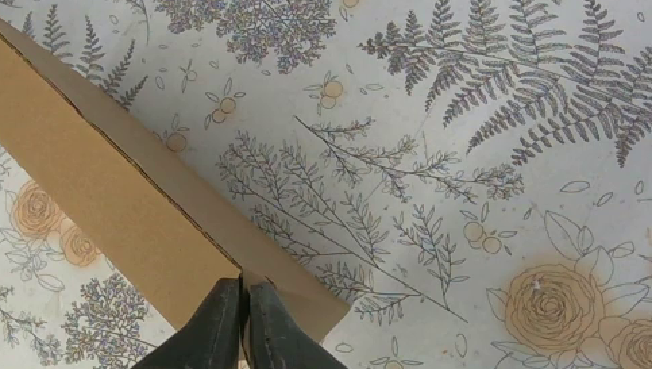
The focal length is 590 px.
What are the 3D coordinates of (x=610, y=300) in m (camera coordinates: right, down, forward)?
(0.126, 0.052, 0.275)

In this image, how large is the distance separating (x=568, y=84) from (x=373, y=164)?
100mm

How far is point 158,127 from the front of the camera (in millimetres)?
340

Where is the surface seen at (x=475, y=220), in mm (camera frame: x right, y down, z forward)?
(71, 18, 295)

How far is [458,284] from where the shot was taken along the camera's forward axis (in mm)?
288

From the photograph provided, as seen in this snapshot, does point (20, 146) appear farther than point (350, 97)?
No

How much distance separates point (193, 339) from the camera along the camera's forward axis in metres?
0.10

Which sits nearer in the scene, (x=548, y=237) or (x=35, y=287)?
(x=548, y=237)

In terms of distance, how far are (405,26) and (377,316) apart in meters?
0.15

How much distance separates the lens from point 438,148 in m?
0.31

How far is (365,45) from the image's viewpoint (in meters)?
0.33

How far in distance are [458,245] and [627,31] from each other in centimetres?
13.0

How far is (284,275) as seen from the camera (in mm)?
230

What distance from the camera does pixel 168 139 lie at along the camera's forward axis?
337 mm

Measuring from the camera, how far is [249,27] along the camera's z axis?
34.6 centimetres

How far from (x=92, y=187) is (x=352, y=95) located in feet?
0.56

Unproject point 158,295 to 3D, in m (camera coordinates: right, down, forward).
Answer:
(-0.052, 0.034, 0.175)

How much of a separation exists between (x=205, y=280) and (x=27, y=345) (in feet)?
0.71

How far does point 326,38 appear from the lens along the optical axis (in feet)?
1.10

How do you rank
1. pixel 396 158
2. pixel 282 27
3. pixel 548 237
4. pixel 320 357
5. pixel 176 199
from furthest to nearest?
pixel 282 27 > pixel 396 158 > pixel 548 237 > pixel 176 199 > pixel 320 357

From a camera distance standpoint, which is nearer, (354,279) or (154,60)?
(354,279)

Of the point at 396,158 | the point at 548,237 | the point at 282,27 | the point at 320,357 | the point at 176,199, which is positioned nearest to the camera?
the point at 320,357
